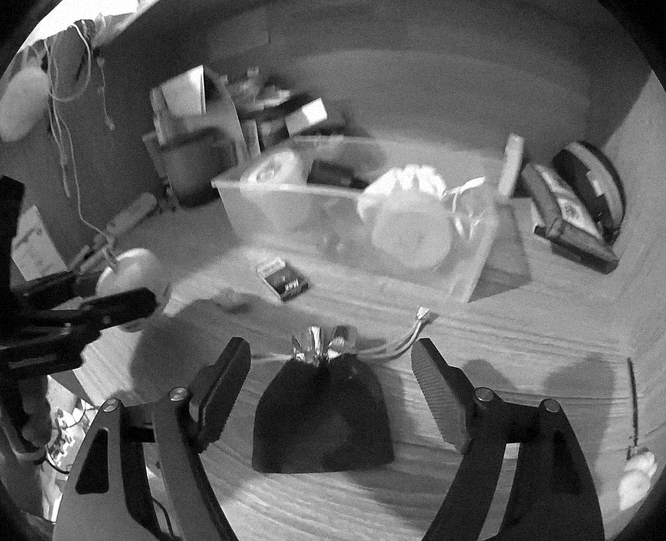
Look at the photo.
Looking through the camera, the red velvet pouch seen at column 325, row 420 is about 130 mm away.
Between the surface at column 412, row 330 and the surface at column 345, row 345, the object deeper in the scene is the surface at column 412, row 330.
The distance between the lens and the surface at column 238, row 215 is 252 mm.
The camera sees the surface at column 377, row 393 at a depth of 141 mm.
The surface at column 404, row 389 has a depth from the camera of 147 mm.
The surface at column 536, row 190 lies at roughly 236 mm from the camera.
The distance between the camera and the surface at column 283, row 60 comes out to 325 mm.
